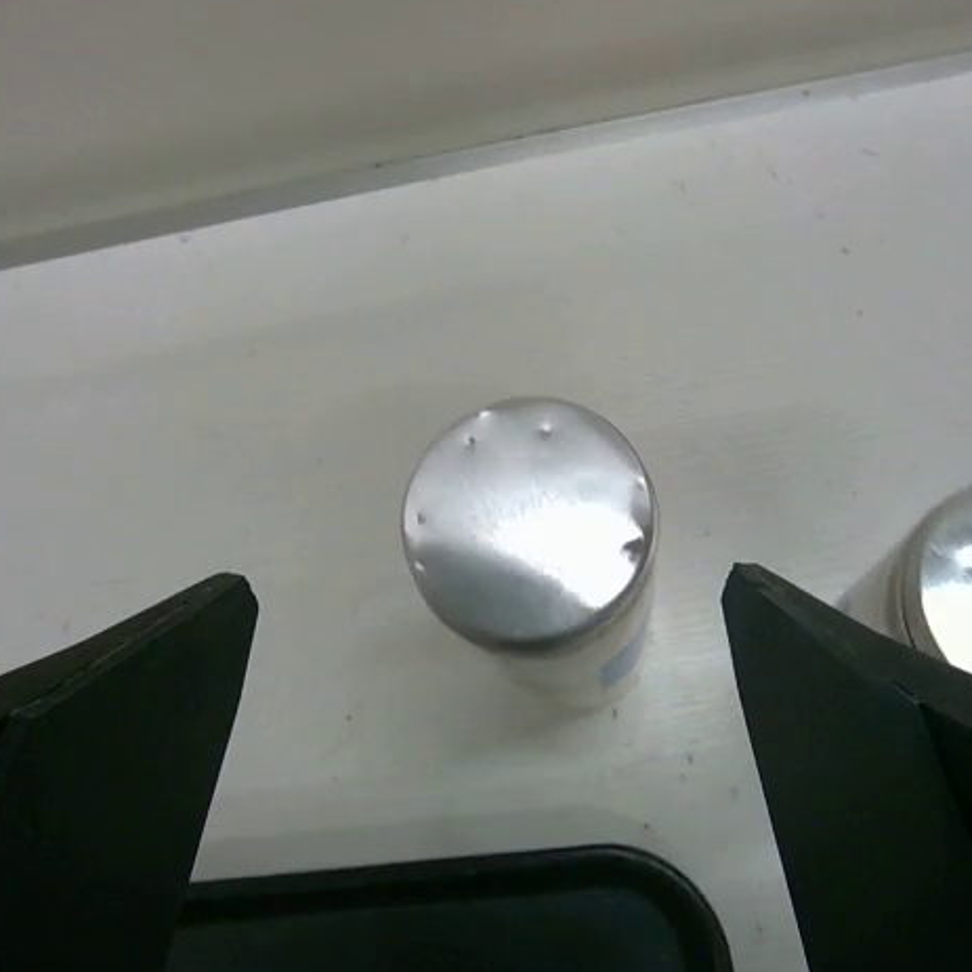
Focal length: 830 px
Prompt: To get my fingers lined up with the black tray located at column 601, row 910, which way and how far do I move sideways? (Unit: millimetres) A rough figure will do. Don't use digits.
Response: Thirty-five millimetres right

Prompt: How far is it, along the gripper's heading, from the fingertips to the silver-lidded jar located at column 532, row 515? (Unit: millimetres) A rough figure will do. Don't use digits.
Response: Thirty-one millimetres

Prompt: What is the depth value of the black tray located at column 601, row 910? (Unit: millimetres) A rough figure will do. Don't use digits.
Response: Two hundred eighty-six millimetres

